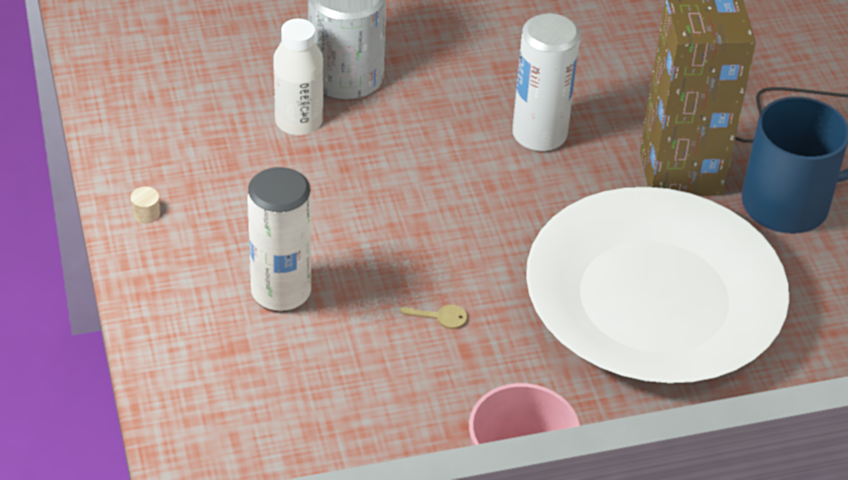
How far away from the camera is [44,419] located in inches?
96.89

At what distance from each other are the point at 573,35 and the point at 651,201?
0.17m

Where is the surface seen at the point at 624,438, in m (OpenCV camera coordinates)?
(0.113, 0.112, 1.106)

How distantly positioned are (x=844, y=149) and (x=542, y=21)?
298mm

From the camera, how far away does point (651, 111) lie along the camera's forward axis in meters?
1.83

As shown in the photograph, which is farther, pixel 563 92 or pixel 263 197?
pixel 563 92

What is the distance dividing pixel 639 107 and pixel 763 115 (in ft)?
0.56

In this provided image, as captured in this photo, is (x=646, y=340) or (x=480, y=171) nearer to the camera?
(x=646, y=340)

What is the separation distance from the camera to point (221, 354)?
170.2 cm

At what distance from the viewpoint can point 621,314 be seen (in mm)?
1747

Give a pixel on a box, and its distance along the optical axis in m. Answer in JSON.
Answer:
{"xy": [696, 95], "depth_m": 1.761}

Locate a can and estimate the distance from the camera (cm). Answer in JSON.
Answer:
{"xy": [280, 238], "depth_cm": 166.6}

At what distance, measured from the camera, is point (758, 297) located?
1.75 m

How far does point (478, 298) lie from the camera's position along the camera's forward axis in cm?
175.8

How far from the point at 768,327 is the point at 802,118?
22.5 cm

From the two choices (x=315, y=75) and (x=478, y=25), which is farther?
(x=478, y=25)

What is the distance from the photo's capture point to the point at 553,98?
1.84 m

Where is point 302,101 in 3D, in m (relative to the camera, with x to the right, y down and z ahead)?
(-0.115, -0.131, 1.862)

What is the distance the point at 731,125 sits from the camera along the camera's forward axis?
1792mm
